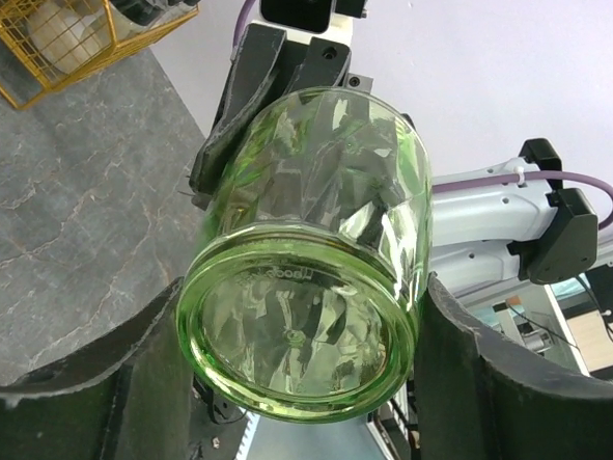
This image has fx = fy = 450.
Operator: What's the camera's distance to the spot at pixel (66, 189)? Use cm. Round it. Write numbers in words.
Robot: forty-two centimetres
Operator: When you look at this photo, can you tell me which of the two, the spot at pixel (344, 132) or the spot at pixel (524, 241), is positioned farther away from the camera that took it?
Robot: the spot at pixel (524, 241)
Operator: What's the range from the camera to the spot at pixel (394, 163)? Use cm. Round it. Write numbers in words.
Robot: thirteen centimetres
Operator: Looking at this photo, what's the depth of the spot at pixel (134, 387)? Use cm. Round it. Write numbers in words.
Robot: six centimetres
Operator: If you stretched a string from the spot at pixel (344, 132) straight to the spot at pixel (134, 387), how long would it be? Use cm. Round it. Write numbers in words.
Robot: nine centimetres
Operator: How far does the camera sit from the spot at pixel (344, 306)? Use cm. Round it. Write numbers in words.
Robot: eleven centimetres
